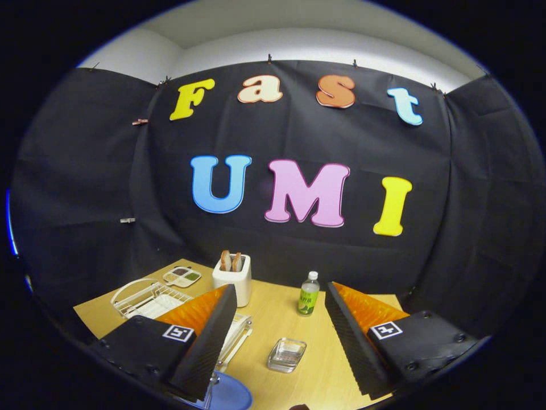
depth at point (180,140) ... 881 millimetres
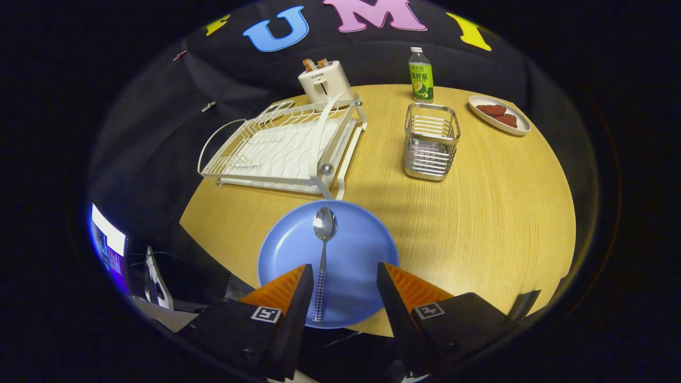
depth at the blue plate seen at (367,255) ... 196 millimetres
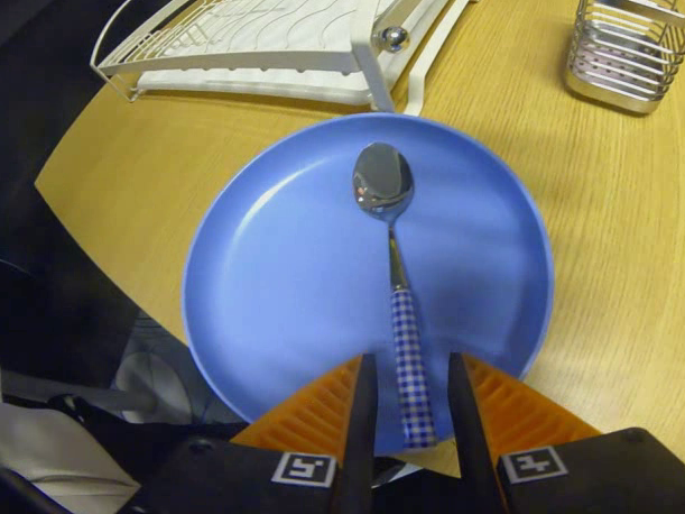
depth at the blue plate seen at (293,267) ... 195 millimetres
